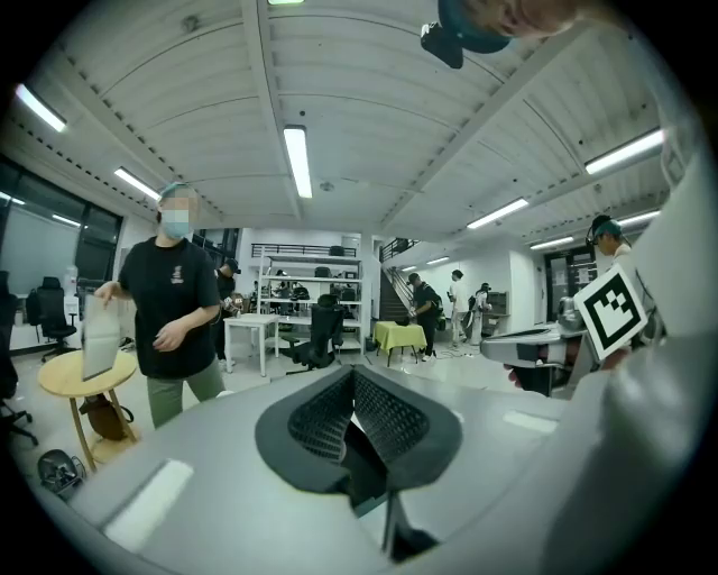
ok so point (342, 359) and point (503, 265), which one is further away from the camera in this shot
point (503, 265)

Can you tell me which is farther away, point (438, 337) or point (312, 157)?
point (438, 337)

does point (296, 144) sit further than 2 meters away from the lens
no

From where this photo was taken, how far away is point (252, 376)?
1.90 meters

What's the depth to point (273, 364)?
2.35 meters

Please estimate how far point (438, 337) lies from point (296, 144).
4.83 meters

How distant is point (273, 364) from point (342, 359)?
1.15 meters

